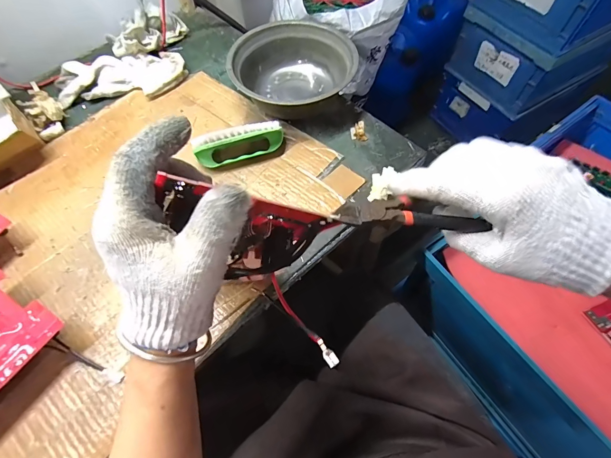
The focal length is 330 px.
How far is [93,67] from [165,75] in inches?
4.49

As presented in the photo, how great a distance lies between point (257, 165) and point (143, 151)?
28.8cm

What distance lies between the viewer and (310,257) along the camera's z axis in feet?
1.342

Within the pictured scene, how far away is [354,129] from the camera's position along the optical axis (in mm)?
506

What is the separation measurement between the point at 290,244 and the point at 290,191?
0.653 ft

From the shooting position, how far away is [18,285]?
0.391 m

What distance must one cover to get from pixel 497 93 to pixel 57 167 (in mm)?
1361

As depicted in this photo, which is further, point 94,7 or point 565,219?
point 94,7

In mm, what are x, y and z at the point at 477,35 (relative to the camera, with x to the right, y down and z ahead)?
(600, -677, 1165)

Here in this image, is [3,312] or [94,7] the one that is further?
[94,7]

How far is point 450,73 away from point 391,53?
0.302 meters

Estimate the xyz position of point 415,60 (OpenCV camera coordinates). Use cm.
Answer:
(42.5, -64.9, 128.4)

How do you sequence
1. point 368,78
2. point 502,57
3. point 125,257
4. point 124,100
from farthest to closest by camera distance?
point 502,57, point 368,78, point 124,100, point 125,257

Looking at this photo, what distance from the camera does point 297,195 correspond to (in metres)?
0.450

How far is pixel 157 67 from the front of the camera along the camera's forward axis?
0.554 m

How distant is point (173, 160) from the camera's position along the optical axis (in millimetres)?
222

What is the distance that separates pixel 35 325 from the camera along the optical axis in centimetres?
32.8

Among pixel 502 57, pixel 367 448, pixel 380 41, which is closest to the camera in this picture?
pixel 367 448

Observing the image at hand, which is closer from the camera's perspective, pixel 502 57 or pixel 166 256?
pixel 166 256

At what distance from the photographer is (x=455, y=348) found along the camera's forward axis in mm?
736

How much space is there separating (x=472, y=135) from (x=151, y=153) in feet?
5.013

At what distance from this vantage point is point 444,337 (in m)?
0.753

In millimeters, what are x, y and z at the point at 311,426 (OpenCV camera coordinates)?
(8, 246, 415)
